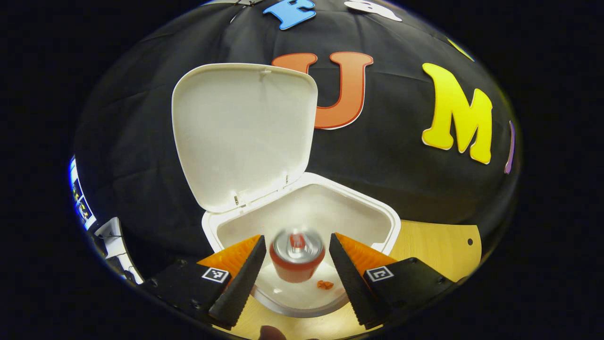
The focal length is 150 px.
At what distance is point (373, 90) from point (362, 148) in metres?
0.20

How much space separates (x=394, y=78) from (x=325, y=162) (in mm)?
368

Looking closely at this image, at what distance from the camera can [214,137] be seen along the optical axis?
0.511ft

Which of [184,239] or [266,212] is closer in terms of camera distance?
[266,212]

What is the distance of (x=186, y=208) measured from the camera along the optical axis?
1.774 feet

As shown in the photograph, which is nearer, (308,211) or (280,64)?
(308,211)

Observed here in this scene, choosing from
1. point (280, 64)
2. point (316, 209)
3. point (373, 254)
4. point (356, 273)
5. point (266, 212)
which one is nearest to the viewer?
point (356, 273)

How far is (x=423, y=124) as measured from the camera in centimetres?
29.3

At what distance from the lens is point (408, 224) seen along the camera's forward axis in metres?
0.46

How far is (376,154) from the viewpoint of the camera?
39.4 cm

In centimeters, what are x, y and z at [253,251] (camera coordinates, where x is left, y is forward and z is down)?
(3.9, 10.6, 7.3)

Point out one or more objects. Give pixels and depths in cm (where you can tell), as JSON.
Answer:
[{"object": "red pop can", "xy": [297, 255]}, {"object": "white bin", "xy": [377, 212], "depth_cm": 19.6}]

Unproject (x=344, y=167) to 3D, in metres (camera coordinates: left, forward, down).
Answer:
(-0.137, 0.454, -0.022)

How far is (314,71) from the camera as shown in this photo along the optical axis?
34.9 centimetres

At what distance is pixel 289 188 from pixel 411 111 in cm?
38.8

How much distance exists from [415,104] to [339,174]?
1.131 ft

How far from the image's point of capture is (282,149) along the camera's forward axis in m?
0.21

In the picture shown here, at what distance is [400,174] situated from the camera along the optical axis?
1.267 feet
